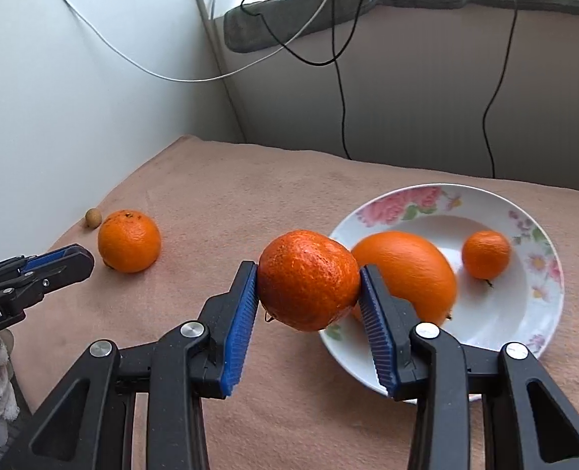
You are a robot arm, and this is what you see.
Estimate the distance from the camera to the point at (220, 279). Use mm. 283 millimetres
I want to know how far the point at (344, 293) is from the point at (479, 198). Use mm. 187 millimetres
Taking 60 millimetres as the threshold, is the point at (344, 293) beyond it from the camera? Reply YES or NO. YES
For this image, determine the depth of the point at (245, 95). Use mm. 572 millimetres
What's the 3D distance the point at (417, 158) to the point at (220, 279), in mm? 356 millimetres
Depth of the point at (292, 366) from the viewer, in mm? 206 millimetres
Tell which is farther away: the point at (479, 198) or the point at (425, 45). the point at (425, 45)
